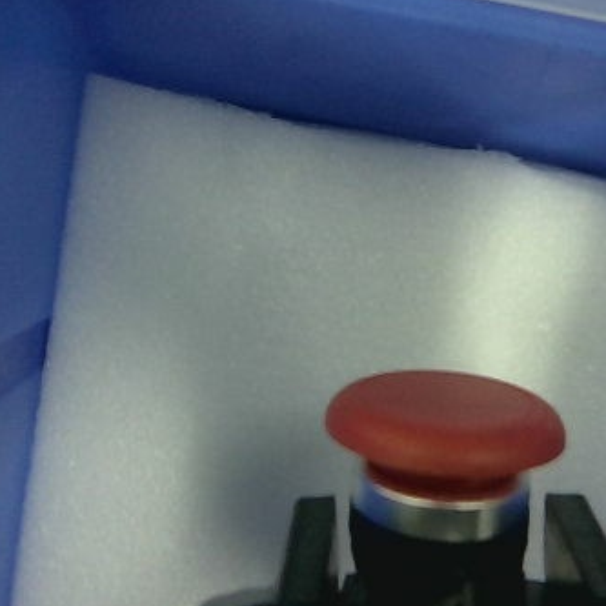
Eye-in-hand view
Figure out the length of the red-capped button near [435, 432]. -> 1.6 inches.
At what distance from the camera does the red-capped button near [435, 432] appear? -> 5.4 inches.
